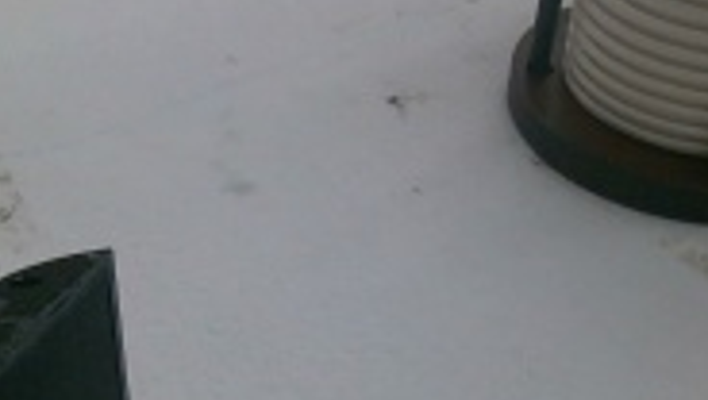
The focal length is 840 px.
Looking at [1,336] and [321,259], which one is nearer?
[1,336]

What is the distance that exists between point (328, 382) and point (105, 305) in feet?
0.272

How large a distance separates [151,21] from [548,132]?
14.6 centimetres

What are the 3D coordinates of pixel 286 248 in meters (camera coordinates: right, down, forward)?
(-0.016, 0.012, 0.208)

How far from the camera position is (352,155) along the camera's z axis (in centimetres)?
23.8

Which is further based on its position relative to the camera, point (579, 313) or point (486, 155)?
point (486, 155)

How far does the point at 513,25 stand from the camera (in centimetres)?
29.9

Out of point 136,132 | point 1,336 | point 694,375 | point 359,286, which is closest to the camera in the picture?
point 1,336

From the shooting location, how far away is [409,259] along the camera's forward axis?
204 mm

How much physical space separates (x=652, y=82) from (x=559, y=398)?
0.089 m

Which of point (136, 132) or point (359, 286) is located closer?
point (359, 286)

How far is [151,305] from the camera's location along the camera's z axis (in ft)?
0.632

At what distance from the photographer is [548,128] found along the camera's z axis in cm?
23.1

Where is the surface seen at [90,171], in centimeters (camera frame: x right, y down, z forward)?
(-7.2, -0.7, 23.2)

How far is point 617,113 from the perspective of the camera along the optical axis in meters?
0.225

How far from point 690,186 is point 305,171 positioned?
10.1 cm

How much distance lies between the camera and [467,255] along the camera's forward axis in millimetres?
206

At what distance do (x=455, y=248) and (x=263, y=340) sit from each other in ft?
0.179

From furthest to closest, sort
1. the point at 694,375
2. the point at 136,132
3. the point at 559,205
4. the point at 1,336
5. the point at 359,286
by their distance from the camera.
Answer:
1. the point at 136,132
2. the point at 559,205
3. the point at 359,286
4. the point at 694,375
5. the point at 1,336

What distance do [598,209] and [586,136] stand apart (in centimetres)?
2.1

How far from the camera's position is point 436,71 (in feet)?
0.900

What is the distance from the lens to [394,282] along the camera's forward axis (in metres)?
0.199

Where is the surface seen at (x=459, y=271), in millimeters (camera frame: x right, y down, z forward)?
(26, 17, 202)
